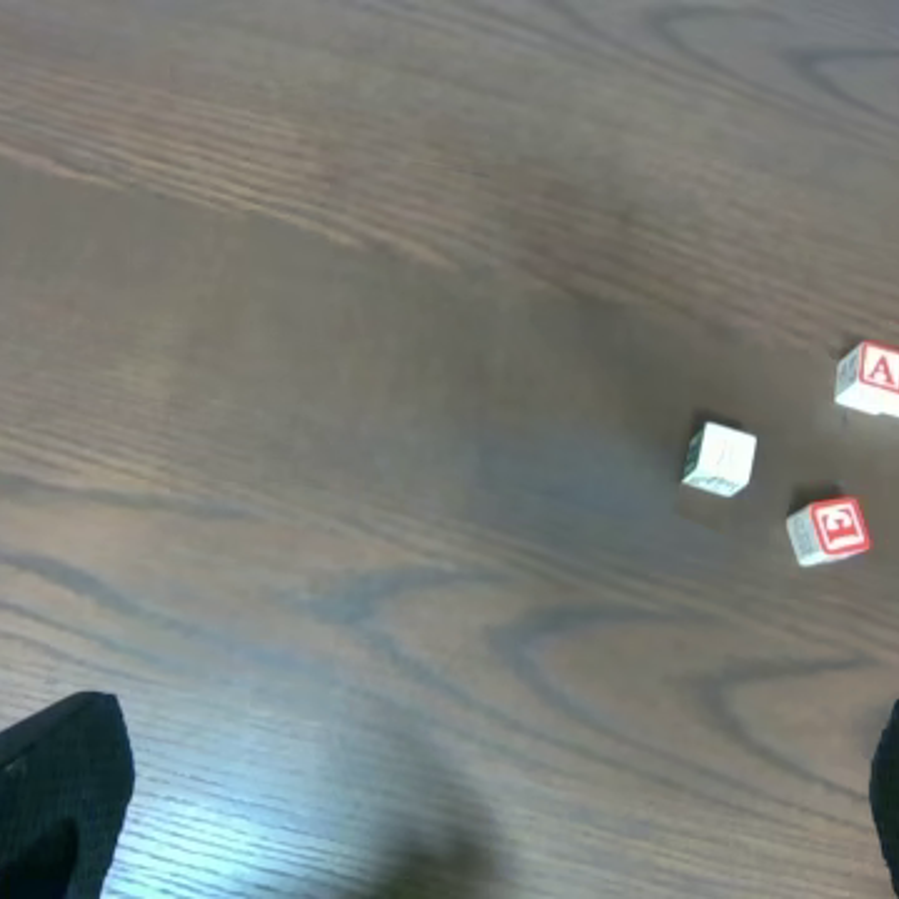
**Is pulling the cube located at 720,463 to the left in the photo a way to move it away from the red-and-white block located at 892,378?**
Yes.

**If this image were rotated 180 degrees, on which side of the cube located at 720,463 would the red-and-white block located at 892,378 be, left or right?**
Left.

